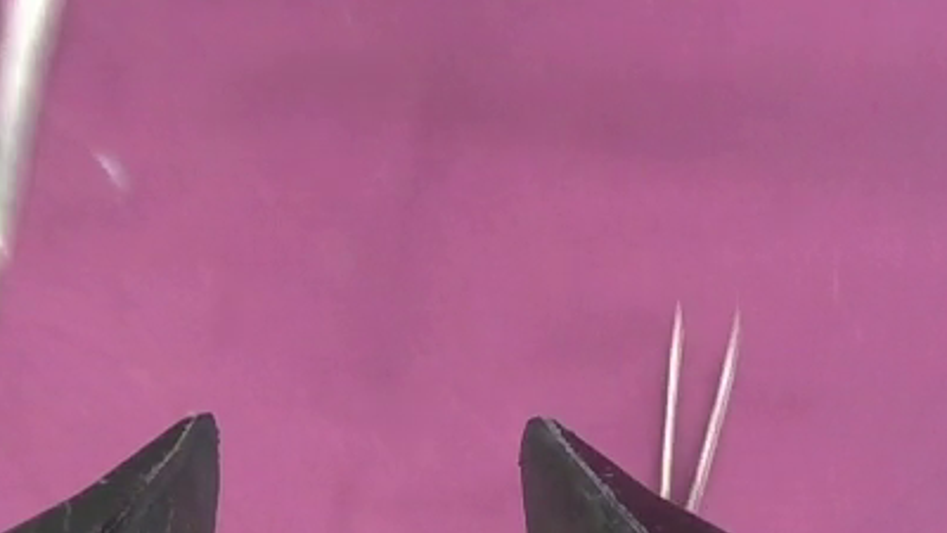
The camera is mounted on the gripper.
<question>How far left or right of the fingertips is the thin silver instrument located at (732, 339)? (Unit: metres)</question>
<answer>0.102 metres to the right</answer>
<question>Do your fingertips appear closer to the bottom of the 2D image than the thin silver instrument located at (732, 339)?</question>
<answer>yes</answer>
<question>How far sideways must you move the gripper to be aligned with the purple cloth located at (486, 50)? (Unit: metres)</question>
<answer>0.030 metres to the right</answer>
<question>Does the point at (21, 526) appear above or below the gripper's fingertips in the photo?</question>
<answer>below</answer>
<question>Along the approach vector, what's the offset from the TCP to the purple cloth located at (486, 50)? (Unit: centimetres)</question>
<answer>12.9 centimetres</answer>
